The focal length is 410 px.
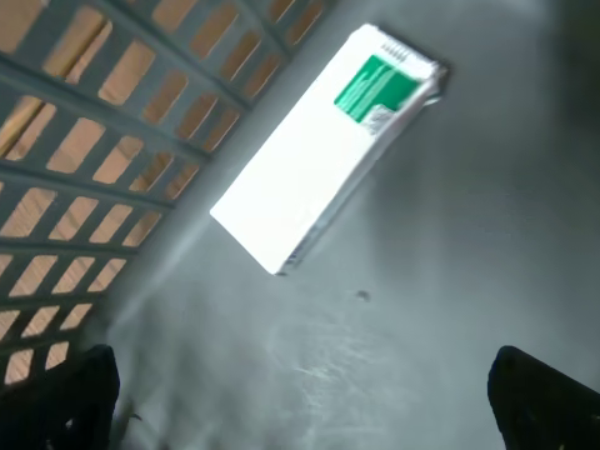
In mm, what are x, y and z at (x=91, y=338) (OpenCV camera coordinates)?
(-134, 73, 259)

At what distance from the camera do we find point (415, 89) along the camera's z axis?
18.9 cm

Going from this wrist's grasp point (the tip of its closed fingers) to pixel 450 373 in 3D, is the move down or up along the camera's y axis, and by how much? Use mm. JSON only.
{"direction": "down", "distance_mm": 40}

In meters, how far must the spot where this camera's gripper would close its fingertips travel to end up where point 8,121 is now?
0.123

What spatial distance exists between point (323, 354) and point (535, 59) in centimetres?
18.5

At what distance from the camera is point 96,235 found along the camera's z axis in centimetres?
20.5

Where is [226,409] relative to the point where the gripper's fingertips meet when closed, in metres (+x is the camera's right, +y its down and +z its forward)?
(-0.042, 0.075, 0.143)

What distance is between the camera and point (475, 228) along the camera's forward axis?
20.1cm

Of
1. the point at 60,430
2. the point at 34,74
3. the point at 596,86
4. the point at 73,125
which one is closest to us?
the point at 60,430

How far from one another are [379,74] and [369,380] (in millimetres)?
156

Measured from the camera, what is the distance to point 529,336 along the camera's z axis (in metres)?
0.191

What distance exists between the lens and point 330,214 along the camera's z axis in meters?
0.212

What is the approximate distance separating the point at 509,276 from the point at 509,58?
108mm

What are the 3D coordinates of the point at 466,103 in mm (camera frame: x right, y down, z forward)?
(85, -62, 205)

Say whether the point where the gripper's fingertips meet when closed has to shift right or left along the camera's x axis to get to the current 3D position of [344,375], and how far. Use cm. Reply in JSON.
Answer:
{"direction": "right", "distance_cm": 2.5}

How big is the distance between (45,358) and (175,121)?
165 millimetres

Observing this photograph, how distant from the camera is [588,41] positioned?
0.625 feet

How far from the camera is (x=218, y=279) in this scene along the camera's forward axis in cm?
24.3

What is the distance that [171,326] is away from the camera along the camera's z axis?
0.820ft

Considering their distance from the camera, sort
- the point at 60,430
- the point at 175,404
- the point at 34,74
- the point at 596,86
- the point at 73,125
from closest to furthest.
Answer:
1. the point at 60,430
2. the point at 34,74
3. the point at 73,125
4. the point at 596,86
5. the point at 175,404

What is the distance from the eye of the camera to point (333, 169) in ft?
0.655

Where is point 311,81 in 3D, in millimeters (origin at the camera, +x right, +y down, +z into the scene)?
(7, -79, 224)

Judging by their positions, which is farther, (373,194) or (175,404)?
(175,404)

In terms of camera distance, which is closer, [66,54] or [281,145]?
[66,54]

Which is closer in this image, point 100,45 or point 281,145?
point 100,45

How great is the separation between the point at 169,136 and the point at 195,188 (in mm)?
48

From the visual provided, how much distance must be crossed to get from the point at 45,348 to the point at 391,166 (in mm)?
224
